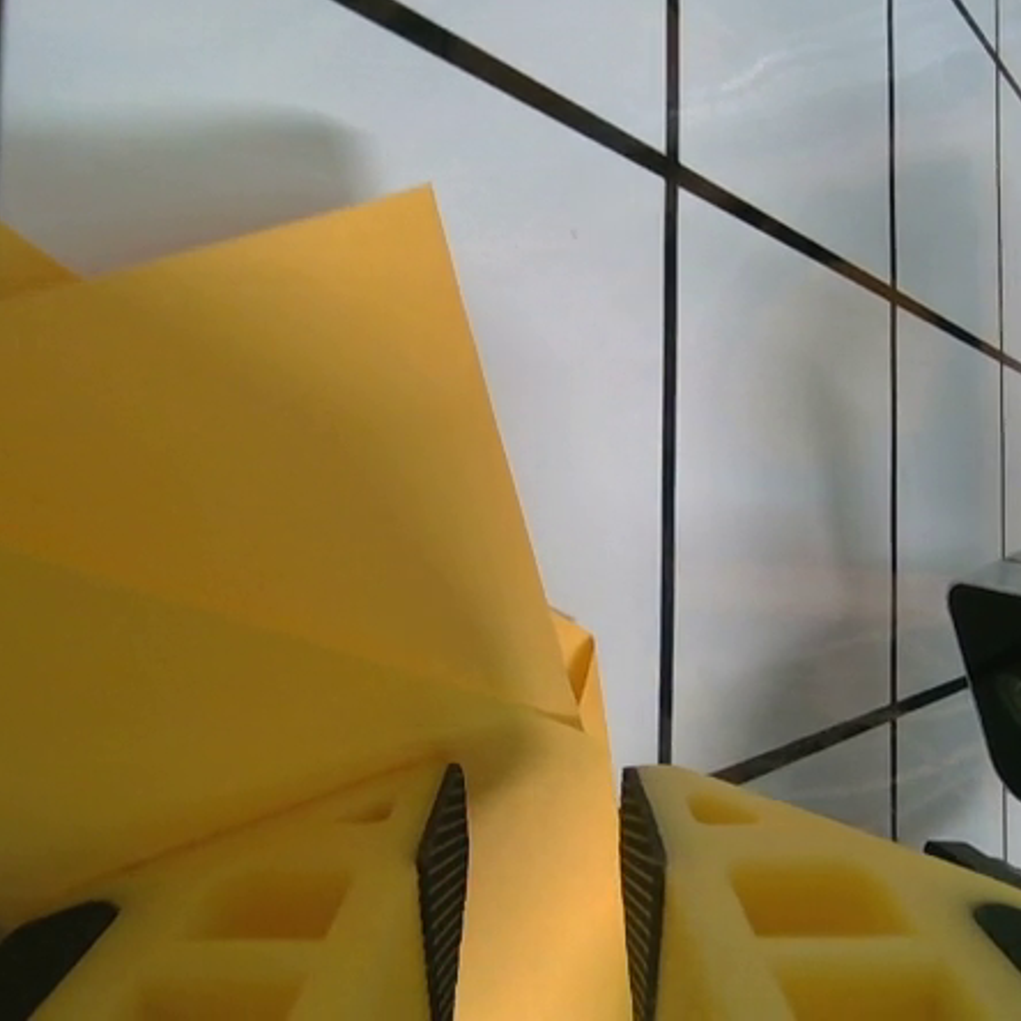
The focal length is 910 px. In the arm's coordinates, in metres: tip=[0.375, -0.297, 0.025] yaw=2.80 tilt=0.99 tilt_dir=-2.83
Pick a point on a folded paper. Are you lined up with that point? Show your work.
Folded paper: pixel (146, 518)
Spot straight below the gripper: (492, 793)
Error right in the image ≈ -0.038 m
Error up in the image ≈ 0.029 m
Image right, in the arm's axes = (cos(yaw), sin(yaw)) = (cos(2.80), sin(2.80)) = (-0.942, 0.335)
Image up, in the arm's axes = (-sin(yaw), cos(yaw)) = (-0.335, -0.942)
Move = error right × image right + error up × image up = -0.038 × (-0.942, 0.335) + 0.029 × (-0.335, -0.942) = (0.026, -0.040) m
Goal = tip + move = (0.375, -0.297) + (0.026, -0.040) = (0.401, -0.337) m
Distance to move = √(0.026² + (-0.040)²) = 0.048 m
Lined up (within 0.02 m)? 0.048 ≥ 0.02, so no
